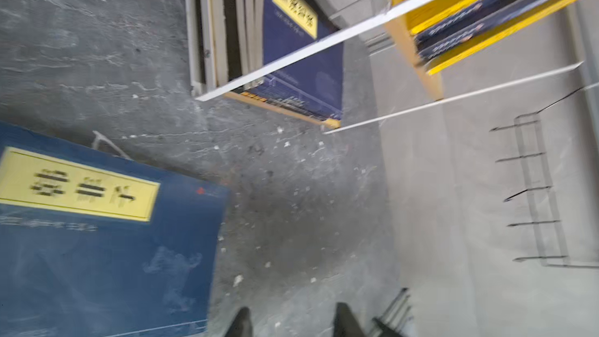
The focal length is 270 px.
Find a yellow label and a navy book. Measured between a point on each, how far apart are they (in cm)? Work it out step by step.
Yellow label: at (40, 181), depth ≈ 16.7 cm
Navy book: at (62, 259), depth ≈ 17.7 cm
Gap across the image ≈ 4.8 cm
Depth gap = 17.7 - 16.7 = 1.0 cm
Straight-line distance = √(gap across the image² + depth gap²) = √(4.8² + 1.0²) = 4.9 cm
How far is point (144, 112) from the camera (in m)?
0.25
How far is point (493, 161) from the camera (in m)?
0.73
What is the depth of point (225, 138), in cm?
32.5
